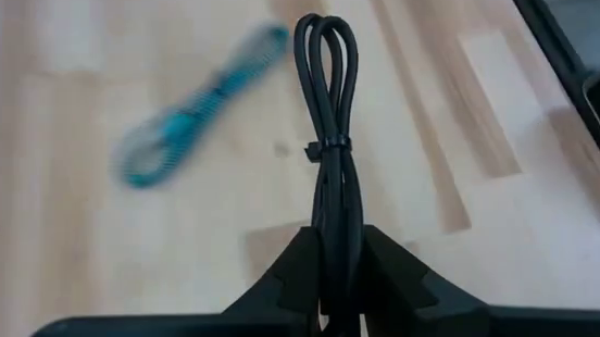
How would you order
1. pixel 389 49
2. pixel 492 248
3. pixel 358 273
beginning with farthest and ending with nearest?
pixel 389 49 > pixel 492 248 > pixel 358 273

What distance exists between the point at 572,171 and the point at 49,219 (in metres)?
0.320

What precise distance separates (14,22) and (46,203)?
0.161 meters

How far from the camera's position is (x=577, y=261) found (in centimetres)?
19.2

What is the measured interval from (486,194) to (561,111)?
0.083m

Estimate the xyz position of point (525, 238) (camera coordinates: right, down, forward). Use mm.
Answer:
(129, 40, 198)

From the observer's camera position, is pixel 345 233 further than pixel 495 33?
No

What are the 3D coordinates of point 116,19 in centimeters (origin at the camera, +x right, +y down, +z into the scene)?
(-14.1, -11.5, 27.4)

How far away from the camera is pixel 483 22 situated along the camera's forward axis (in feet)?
0.861

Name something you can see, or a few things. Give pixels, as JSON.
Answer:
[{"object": "black cable", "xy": [329, 157]}]

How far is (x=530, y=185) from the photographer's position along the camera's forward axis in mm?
211

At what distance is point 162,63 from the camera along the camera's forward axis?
0.837ft

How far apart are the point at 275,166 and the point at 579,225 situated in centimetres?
18.2

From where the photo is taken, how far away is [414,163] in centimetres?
21.8

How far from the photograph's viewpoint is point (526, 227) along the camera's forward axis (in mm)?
200

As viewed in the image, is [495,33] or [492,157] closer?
[492,157]

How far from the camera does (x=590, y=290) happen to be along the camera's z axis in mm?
185

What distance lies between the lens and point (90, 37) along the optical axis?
0.267m
